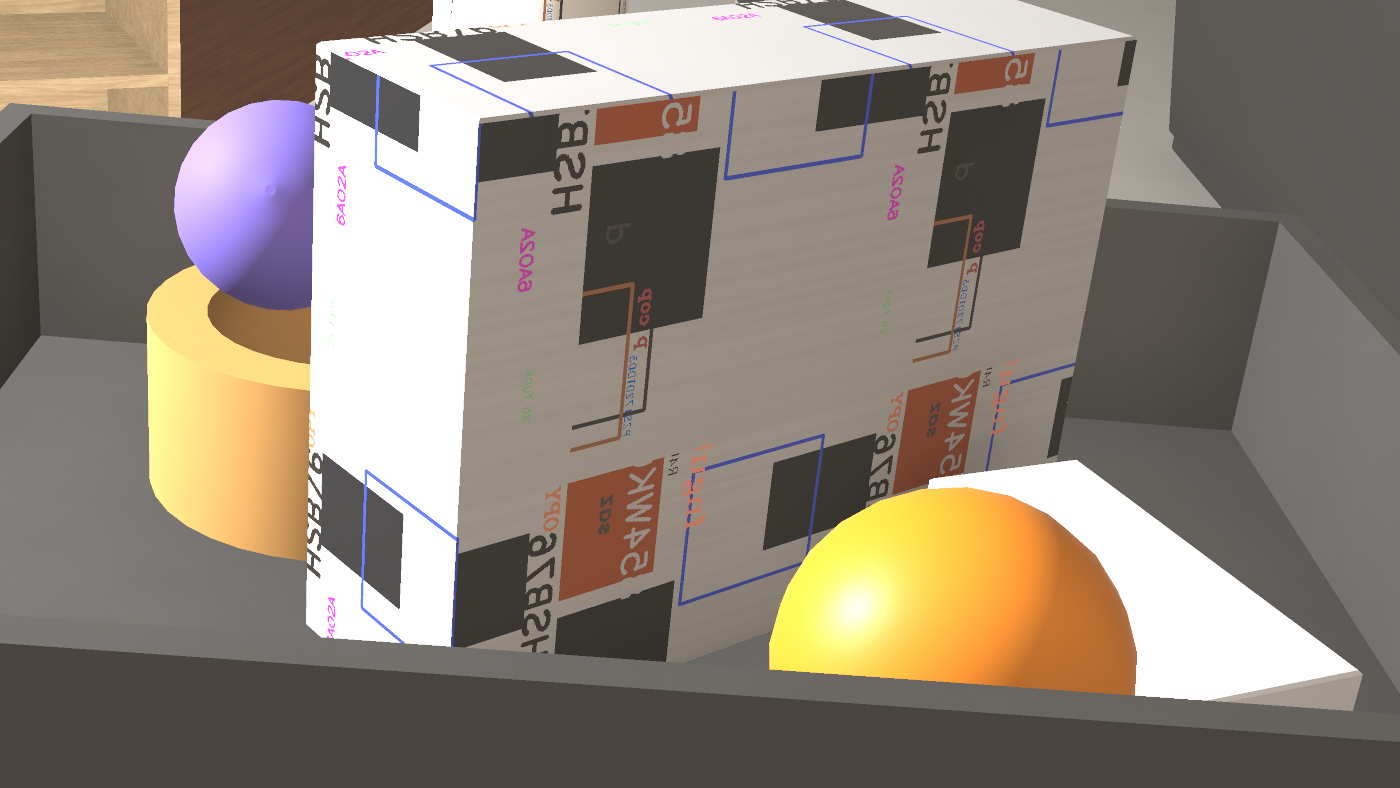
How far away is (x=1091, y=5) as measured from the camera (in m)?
1.248

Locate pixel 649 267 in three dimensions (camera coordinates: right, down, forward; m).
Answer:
(-0.011, -0.027, 0.414)

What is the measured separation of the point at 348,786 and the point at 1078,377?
0.351 meters

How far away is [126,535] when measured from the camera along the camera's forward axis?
502 millimetres

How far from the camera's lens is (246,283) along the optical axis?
1.677ft

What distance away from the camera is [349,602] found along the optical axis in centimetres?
45.0

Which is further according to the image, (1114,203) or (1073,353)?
(1114,203)

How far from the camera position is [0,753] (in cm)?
33.0

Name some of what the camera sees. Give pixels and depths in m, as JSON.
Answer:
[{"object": "box", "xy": [681, 303], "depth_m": 0.424}]

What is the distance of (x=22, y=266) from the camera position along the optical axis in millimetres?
586

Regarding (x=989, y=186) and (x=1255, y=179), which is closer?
(x=989, y=186)

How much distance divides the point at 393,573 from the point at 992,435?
0.565ft

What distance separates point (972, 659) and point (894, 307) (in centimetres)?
12.3

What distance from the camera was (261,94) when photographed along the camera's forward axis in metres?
3.288

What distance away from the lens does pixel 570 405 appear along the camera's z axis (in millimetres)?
414

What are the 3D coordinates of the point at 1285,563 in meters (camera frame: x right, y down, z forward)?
(0.166, 0.048, 0.551)

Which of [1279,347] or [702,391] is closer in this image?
[702,391]

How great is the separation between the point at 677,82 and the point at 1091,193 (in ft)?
0.475
